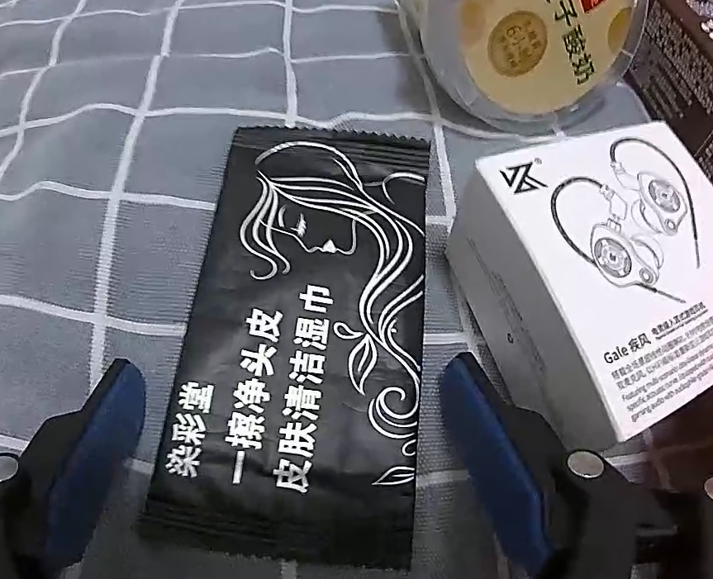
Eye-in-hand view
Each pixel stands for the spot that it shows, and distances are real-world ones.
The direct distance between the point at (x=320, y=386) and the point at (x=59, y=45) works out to 6.9 inches.
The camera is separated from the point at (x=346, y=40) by 7.2 inches.
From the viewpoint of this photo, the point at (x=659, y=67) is 6.5 inches away.
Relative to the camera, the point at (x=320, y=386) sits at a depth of 4.7 inches.
